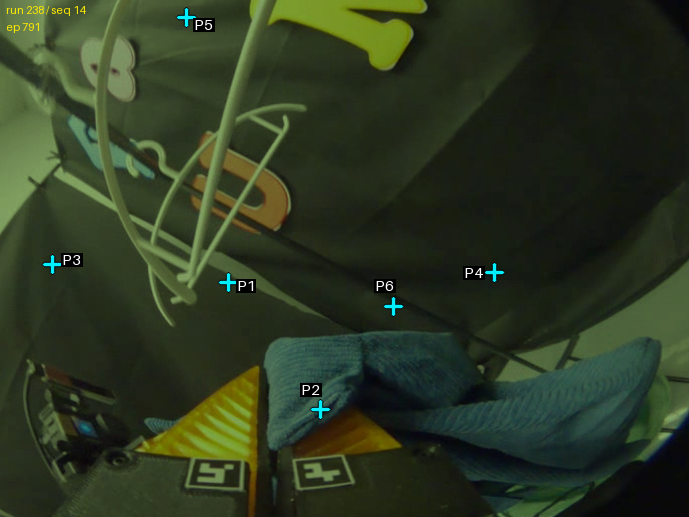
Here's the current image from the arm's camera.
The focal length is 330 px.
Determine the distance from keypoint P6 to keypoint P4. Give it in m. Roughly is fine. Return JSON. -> {"answer_m": 0.28}
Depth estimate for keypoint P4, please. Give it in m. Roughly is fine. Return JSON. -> {"answer_m": 0.72}
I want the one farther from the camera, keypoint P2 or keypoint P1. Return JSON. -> {"answer": "keypoint P1"}
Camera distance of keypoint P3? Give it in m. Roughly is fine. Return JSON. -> {"answer_m": 0.79}
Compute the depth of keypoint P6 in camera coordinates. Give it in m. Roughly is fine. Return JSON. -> {"answer_m": 0.84}
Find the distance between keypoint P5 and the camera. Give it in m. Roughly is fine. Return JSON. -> {"answer_m": 0.41}
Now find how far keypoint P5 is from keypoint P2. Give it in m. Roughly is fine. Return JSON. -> {"answer_m": 0.72}
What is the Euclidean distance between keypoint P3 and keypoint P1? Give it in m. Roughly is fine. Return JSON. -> {"answer_m": 0.69}
